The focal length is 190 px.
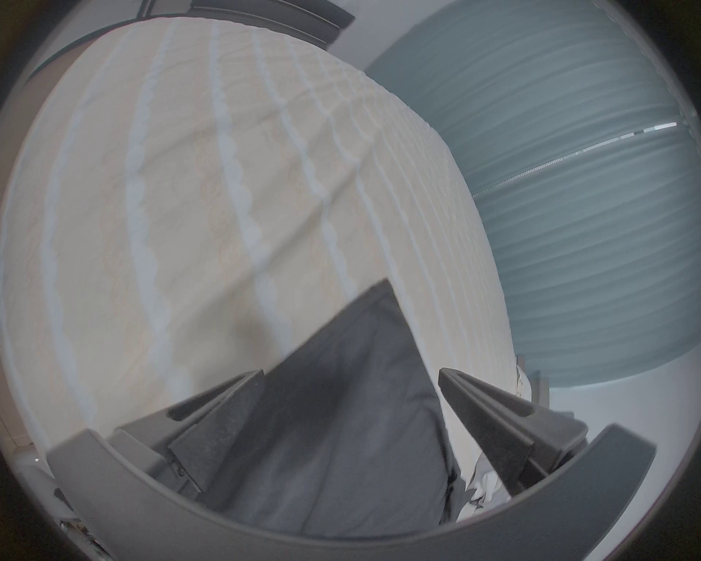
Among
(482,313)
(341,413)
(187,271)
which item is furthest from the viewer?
(482,313)

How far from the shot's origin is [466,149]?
106.0 centimetres

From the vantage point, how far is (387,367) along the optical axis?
0.592 ft

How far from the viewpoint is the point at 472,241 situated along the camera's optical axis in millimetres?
583

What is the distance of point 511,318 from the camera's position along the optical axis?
1163 millimetres

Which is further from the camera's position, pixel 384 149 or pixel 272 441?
pixel 384 149

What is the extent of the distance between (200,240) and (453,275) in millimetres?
411

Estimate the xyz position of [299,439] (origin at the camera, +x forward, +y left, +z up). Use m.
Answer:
(0.111, 0.037, -0.116)

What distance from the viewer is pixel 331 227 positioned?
0.588 feet

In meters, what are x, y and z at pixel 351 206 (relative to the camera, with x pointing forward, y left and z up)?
(0.205, -0.002, 0.083)

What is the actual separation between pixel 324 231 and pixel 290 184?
53mm

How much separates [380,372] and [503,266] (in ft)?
4.760

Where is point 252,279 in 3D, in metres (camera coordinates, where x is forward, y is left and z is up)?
(0.122, 0.067, 0.001)

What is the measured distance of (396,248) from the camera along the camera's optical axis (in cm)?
24.6

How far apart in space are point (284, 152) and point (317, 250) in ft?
0.344

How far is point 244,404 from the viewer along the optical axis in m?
0.071

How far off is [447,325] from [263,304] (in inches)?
11.65

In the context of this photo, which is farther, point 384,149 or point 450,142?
point 450,142

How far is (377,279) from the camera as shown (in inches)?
8.15

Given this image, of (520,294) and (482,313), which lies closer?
(482,313)

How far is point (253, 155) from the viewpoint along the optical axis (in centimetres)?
13.7

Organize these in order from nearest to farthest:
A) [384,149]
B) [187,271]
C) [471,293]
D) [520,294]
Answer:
[187,271] → [384,149] → [471,293] → [520,294]

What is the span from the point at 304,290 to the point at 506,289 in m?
1.556
